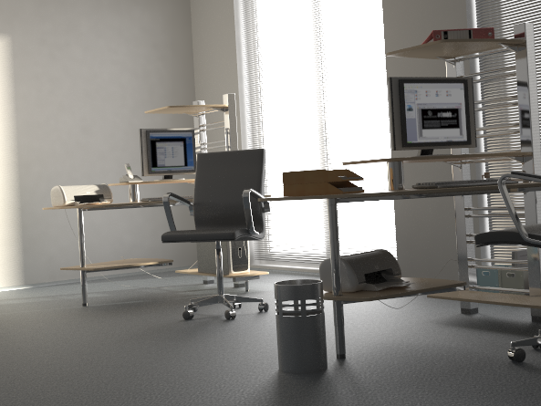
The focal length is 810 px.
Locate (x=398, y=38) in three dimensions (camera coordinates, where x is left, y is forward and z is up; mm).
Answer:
(-965, 6125, 1243)

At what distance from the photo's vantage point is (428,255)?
601 centimetres

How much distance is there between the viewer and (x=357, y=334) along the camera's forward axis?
13.8 ft

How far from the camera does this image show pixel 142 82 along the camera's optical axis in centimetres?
812

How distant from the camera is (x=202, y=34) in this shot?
27.3ft

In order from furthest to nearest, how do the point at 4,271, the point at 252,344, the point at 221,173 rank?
1. the point at 4,271
2. the point at 221,173
3. the point at 252,344

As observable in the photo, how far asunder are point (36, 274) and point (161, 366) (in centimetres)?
412

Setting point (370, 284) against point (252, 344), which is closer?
point (370, 284)

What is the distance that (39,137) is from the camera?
7.46 m

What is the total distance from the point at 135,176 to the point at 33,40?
6.80ft

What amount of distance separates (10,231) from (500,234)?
16.9ft

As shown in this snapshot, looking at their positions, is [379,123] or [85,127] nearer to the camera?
[379,123]

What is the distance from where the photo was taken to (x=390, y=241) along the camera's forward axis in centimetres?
658

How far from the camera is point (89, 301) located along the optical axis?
20.1 feet

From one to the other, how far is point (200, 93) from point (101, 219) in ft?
5.56

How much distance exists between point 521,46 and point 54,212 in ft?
15.6

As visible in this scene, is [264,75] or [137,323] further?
[264,75]

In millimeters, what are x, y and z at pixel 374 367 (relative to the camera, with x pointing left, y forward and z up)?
(-435, 3432, -688)

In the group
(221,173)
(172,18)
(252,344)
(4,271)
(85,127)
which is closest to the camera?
(252,344)

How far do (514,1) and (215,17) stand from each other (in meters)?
3.52

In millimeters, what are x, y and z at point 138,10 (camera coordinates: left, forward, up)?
(1340, 8107, 1950)

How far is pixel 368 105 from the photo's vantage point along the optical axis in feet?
21.4

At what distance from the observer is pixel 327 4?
6.88 metres
